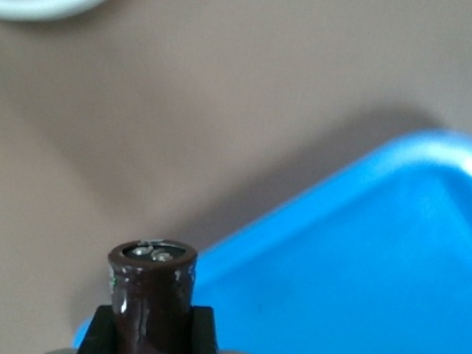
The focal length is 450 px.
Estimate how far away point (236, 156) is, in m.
0.25
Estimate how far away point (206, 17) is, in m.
0.23
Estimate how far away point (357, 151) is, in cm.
23.2
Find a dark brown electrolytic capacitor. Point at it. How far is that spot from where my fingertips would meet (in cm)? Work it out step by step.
Where the fingertips would meet: at (153, 347), depth ≈ 16.4 cm
Dark brown electrolytic capacitor: at (153, 272), depth ≈ 13.0 cm
Forward = object depth - fingertip depth = 13.0 - 16.4 = -3.4 cm
Right of the fingertips ≈ 0.2 cm
Down from the fingertips ≈ -3.5 cm
Total distance = √(forward² + right² + down²) = √((-3.4)² + 0.2² + (-3.5)²) = 4.9 cm
